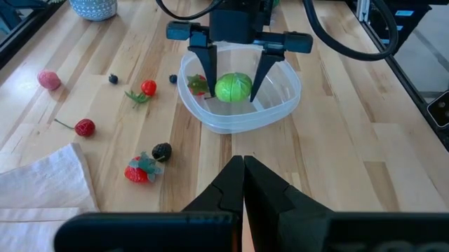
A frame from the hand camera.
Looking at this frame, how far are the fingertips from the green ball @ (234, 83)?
~20.0 cm.
